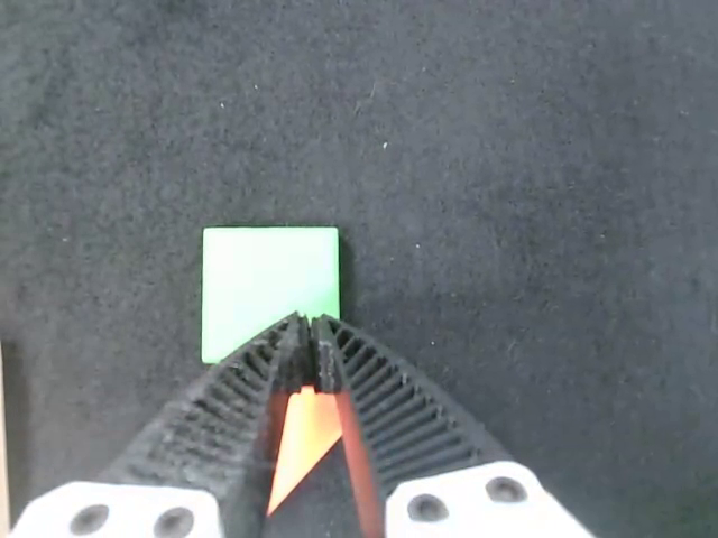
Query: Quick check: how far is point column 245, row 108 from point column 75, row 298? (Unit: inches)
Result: 2.8 inches
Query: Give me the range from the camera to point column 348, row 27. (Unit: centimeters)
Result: 15.4 centimeters
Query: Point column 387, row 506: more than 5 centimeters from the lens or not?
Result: Yes
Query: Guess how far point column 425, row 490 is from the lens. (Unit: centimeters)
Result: 7.5 centimeters
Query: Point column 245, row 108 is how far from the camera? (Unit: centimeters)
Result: 14.9 centimeters
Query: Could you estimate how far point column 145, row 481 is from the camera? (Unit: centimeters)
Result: 7.7 centimeters
